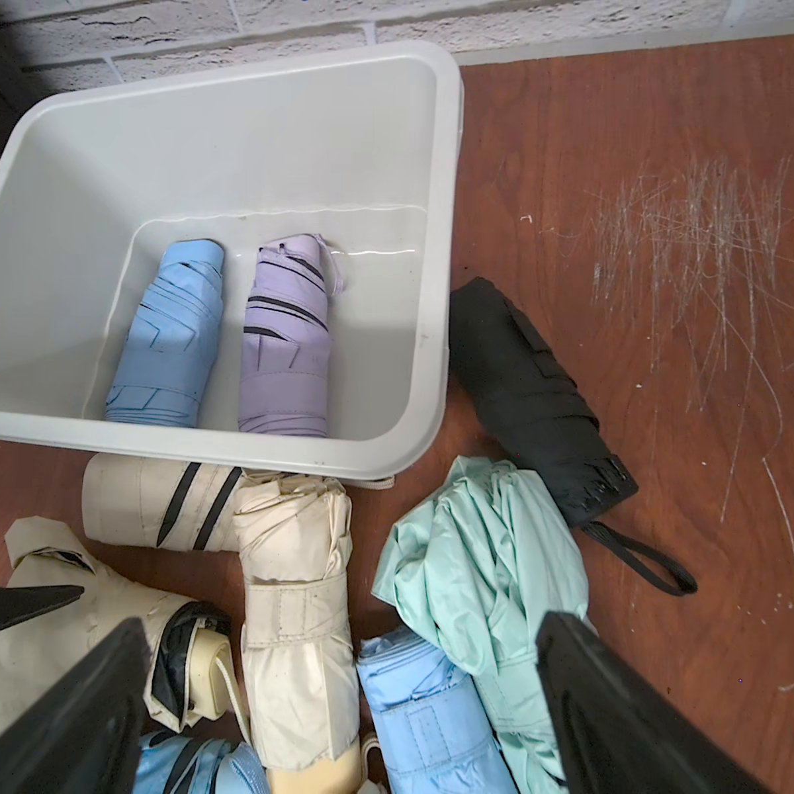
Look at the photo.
forward reach from fingertips to the storage box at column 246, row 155: 28.3 centimeters
Wrist-cam up/down from the gripper axis toward the storage box: Up
the storage box left-right relation to gripper: Left
